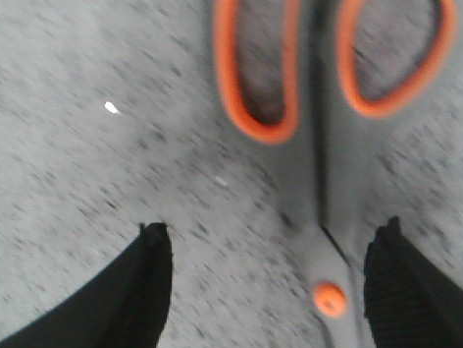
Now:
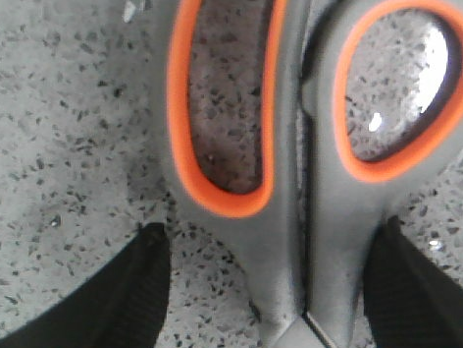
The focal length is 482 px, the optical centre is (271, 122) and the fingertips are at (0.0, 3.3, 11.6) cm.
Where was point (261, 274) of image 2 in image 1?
[289, 189]
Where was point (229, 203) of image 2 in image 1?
[264, 133]
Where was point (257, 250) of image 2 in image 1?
[285, 170]
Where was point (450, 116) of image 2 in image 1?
[431, 62]
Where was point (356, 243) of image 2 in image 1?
[361, 168]
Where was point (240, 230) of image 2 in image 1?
[272, 155]
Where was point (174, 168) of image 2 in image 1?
[223, 104]
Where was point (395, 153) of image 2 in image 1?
[392, 94]
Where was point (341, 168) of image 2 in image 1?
[350, 106]
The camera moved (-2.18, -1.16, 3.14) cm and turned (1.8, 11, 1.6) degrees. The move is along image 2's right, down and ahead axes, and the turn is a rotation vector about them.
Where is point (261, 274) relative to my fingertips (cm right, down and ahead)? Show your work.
In image 1: (289, 189)
Lens distortion: small
Corrected for the turn = (289, 189) rotated by (-1.8, -11, -1.6) degrees = (198, 206)
Disparity in y = 206 - 274 = -68 px
Pixels from centre = 206 - 122 = 84 px
Depth = (focal length * move down - pixels from centre * move ahead) / disparity = (482 * (-1.16) - 84 * 3.14) / (-68) = (-559.12 - 263.76) / (-68) = -822.88 / (-68) = 12.1 cm
Right of the camera = (x - centre x) * depth / focal length = (261 - 271) * 12.1 / 482 = -0.3 cm
Down from the camera = (y - centre y) * depth / focal length = (274 - 122) * 12.1 / 482 = 3.8 cm
Offset = (right, down, depth) - fingertips = (-0.3, 3.8, 12.1) - (0.0, 3.3, 11.6) = (-0.3, 0.5, 0.5) cm
Is that point where the fingertips would close? yes
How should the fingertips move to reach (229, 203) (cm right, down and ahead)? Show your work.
In image 1: (264, 133)
Lens distortion: small
Corrected for the turn = (264, 133) rotated by (-1.8, -11, -1.6) degrees = (170, 150)
Disparity in x = 170 - 229 = -59 px
Pixels from centre = 170 - 271 = -101 px
Depth = (focal length * move right - pixels from centre * move ahead) / disparity = (482 * (-2.18) - (-101) * 3.14) / (-59) = (-1050.76 - (-317.14)) / (-59) = -733.62 / (-59) = 12.4 cm
Right of the camera = (x - centre x) * depth / focal length = (229 - 271) * 12.4 / 482 = -1.1 cm
Down from the camera = (y - centre y) * depth / focal length = (203 - 122) * 12.4 / 482 = 2.1 cm
Offset = (right, down, depth) - fingertips = (-1.1, 2.1, 12.4) - (0.0, 3.3, 11.6) = (-1.1, -1.2, 0.8) cm
Is that point where the fingertips would close? maybe
